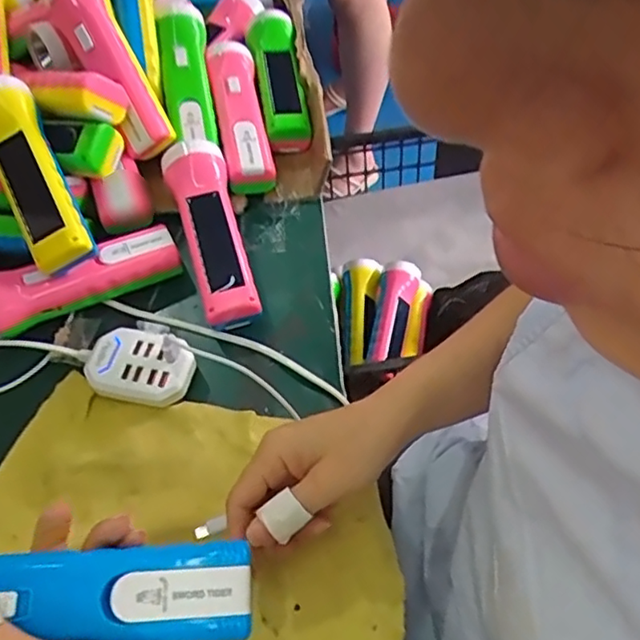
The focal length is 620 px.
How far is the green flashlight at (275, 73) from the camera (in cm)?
62.5
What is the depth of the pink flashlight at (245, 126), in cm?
59.3
